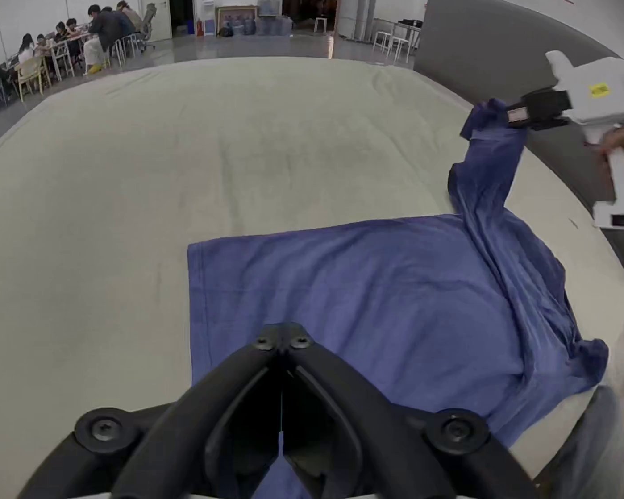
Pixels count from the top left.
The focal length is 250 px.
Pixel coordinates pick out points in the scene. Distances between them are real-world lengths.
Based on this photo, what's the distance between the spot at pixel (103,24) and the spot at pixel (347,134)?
180.3 in
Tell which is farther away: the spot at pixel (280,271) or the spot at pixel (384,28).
The spot at pixel (384,28)
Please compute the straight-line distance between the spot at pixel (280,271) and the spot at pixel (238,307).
2.5 in
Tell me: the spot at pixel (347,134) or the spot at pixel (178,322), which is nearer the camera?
The spot at pixel (178,322)
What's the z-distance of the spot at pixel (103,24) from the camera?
71.0 in
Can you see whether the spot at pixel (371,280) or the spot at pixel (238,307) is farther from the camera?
The spot at pixel (371,280)
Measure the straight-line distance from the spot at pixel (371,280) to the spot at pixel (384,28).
273.6 in
